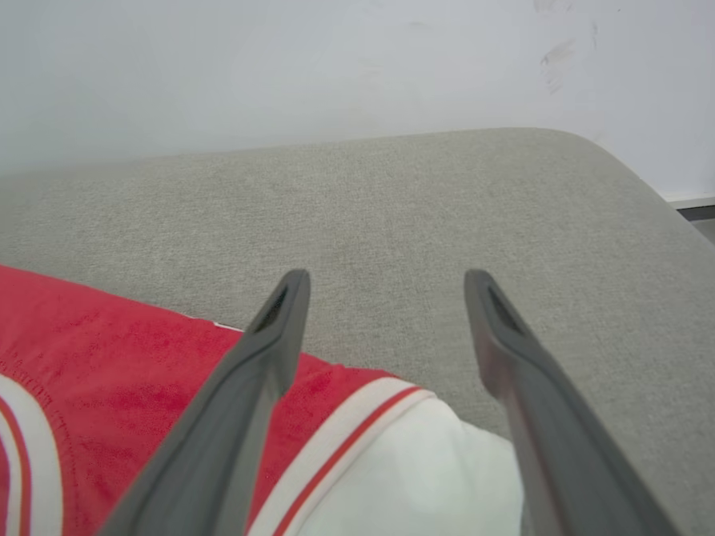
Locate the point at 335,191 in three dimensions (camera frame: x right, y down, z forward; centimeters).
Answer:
(-1.8, -6.6, 33.4)

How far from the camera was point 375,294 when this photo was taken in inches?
9.87

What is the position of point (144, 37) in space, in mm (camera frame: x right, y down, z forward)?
(-261, -283, 476)

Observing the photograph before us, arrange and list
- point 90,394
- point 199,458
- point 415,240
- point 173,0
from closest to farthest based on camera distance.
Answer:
point 199,458 → point 90,394 → point 415,240 → point 173,0

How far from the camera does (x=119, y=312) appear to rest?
0.222 meters

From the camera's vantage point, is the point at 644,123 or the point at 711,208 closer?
the point at 644,123

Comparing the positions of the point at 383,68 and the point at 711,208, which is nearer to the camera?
the point at 383,68

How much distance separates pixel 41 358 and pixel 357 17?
485mm

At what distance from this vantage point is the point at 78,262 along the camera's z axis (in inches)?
11.28

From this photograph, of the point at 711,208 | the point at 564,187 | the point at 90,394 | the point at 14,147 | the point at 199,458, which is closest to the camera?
the point at 199,458

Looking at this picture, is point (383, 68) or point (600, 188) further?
point (383, 68)

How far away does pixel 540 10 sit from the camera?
48.9cm

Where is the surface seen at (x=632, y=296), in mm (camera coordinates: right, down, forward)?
(180, 19, 242)

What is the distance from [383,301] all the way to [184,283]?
5.21 inches

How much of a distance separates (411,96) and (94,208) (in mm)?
420

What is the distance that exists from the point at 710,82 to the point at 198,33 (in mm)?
779

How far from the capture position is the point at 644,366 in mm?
208

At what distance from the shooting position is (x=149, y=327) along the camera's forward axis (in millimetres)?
215

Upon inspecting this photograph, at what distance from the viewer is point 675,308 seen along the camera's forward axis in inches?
9.24

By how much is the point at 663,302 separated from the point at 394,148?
10.73 inches

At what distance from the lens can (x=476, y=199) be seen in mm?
319

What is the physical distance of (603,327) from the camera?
226 millimetres

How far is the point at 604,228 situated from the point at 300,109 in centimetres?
42.6
